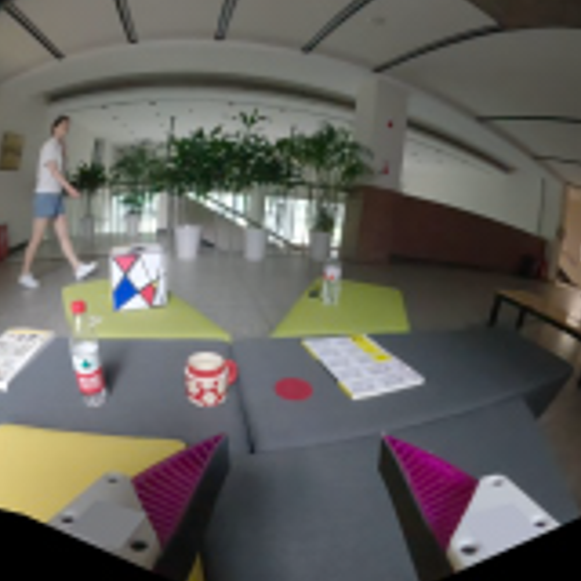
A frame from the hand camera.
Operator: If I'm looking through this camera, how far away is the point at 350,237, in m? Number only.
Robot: 4.94
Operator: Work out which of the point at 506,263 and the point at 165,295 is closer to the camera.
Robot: point at 165,295
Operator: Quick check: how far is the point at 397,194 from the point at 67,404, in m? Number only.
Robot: 5.04
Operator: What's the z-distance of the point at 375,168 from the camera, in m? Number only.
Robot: 4.43
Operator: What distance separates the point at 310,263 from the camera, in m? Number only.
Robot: 4.46
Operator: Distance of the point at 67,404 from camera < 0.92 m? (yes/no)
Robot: Yes
